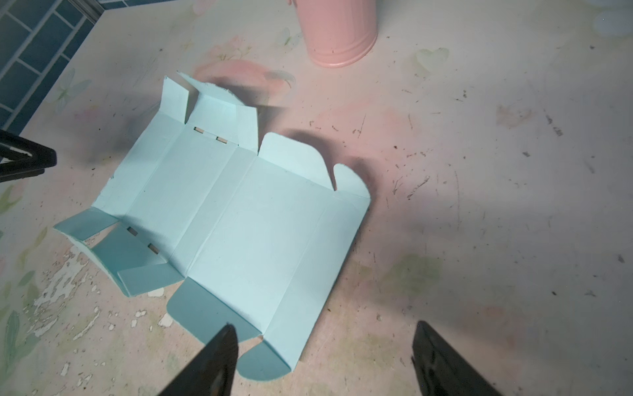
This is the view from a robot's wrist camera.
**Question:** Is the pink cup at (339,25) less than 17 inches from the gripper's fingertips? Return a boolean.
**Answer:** true

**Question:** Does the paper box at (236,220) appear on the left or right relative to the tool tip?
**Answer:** left

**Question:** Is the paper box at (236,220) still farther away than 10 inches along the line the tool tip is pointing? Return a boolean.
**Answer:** false

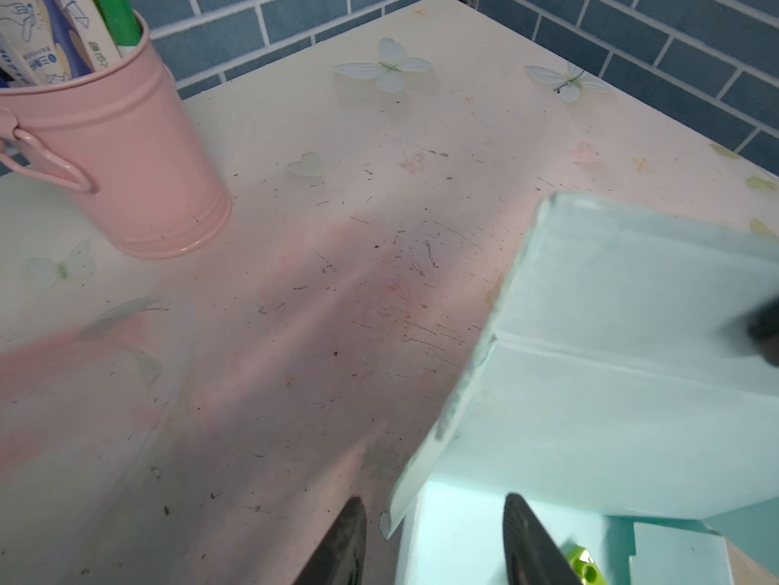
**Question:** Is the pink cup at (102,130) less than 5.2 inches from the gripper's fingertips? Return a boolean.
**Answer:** false

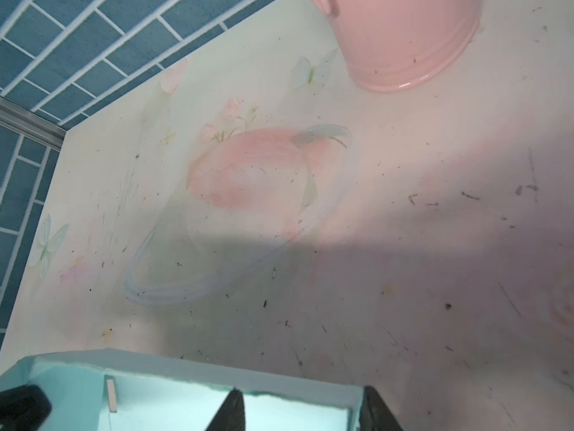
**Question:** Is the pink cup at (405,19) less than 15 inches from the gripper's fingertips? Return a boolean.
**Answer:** true

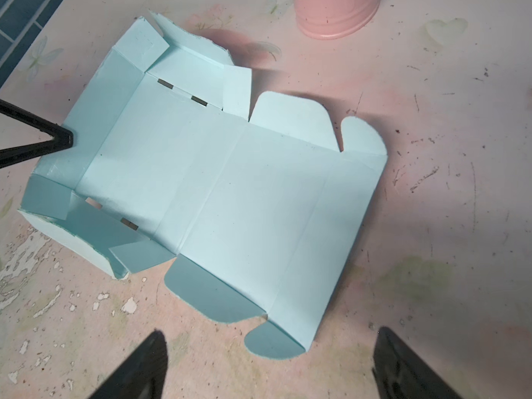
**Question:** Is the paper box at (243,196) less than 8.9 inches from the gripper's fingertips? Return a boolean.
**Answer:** true

